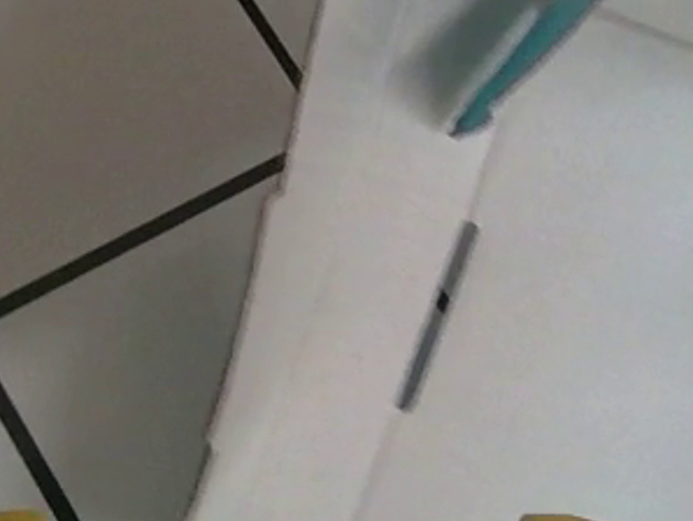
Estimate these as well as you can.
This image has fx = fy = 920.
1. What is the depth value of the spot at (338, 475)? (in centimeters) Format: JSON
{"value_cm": 18.8}
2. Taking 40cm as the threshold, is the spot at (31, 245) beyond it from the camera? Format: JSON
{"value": false}
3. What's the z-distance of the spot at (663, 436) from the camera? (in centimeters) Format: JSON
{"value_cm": 22.4}
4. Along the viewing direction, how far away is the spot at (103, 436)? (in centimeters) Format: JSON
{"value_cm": 18.9}
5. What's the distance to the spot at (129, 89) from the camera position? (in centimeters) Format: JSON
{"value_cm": 21.4}
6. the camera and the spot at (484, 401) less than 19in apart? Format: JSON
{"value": true}
